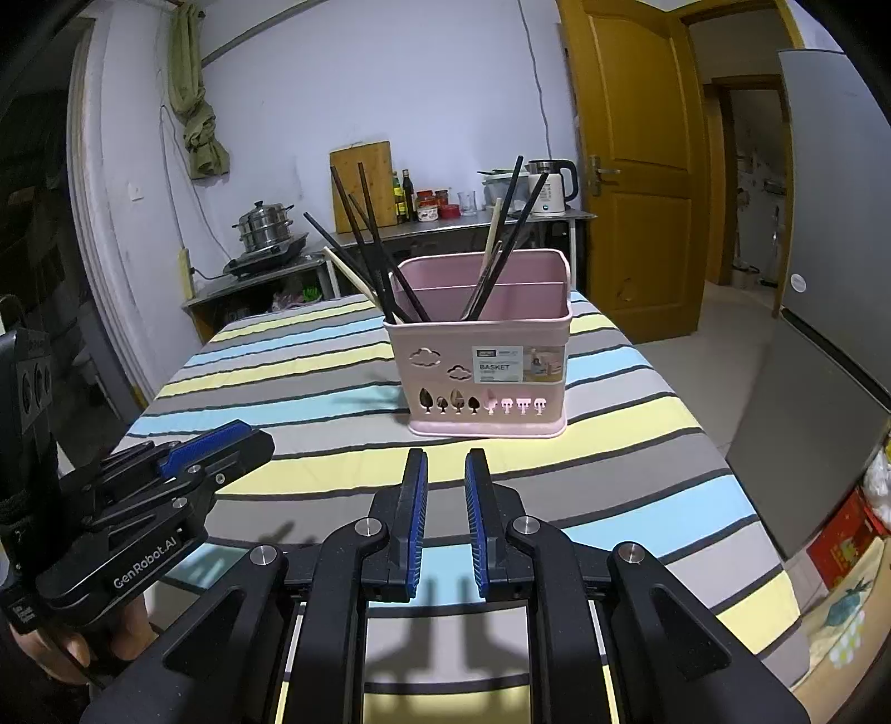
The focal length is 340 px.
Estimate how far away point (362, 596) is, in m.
0.063
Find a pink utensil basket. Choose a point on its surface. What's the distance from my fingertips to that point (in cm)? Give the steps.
Where the fingertips would meet: at (445, 468), depth ≈ 12.9 cm
Pink utensil basket: at (493, 375), depth ≈ 26.8 cm
Forward = object depth - fingertip depth = 26.8 - 12.9 = 13.9 cm
Right of the fingertips ≈ 3.9 cm
Down from the fingertips ≈ -3.5 cm
Straight-line distance = √(forward² + right² + down²) = √(13.9² + 3.9² + (-3.5)²) = 14.9 cm
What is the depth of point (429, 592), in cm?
18.3
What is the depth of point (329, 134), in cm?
133.1
